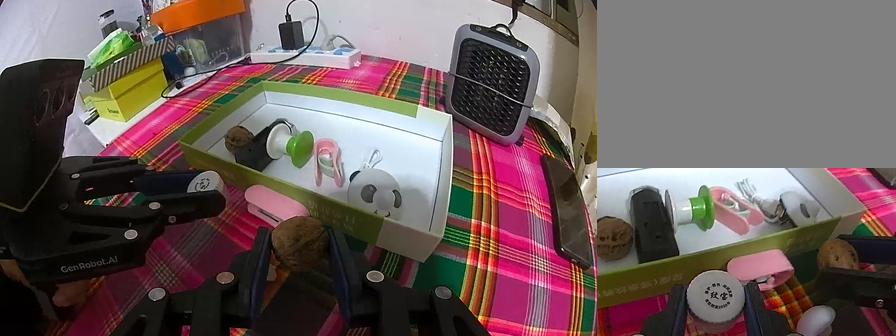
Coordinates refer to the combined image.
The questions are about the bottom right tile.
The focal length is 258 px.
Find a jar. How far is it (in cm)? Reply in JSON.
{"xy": [716, 306], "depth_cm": 11.0}
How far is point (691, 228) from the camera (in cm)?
20.0
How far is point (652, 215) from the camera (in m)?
0.176
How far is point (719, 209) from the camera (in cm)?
20.1
